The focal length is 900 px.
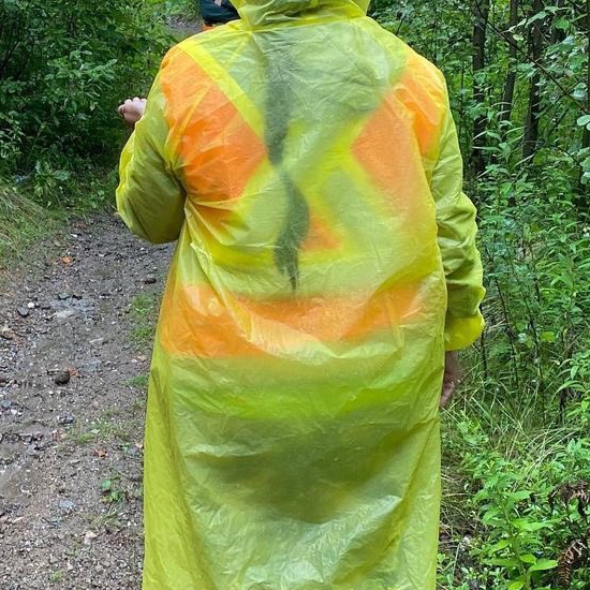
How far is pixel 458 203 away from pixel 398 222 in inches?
8.8

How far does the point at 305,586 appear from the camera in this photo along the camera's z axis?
183 cm

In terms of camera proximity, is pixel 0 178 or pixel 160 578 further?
pixel 0 178

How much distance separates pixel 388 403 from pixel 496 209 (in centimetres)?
237

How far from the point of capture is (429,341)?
6.01 feet

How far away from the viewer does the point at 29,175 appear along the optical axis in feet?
22.5

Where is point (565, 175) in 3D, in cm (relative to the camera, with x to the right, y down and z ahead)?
(112, -50, 394)

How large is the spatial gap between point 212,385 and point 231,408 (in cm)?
6

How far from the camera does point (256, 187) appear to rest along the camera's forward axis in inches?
67.6

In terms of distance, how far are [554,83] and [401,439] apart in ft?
6.89

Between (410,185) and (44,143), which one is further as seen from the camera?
(44,143)

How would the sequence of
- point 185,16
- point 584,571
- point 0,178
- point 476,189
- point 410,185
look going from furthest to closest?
point 185,16, point 0,178, point 476,189, point 584,571, point 410,185

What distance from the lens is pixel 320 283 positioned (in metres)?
1.72

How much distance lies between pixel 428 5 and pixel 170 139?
317 cm

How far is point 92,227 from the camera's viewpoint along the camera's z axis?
675 cm

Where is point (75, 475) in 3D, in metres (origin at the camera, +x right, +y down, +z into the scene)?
(-0.86, 0.71, 3.49)

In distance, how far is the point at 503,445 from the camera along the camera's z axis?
137 inches

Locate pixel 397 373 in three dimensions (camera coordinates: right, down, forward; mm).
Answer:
(194, 152, 1781)

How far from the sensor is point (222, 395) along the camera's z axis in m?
1.78

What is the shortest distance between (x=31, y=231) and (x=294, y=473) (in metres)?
4.81

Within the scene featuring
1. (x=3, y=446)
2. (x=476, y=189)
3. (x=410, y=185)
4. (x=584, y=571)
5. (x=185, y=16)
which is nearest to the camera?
(x=410, y=185)

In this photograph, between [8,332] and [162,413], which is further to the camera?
[8,332]

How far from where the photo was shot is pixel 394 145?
5.78ft
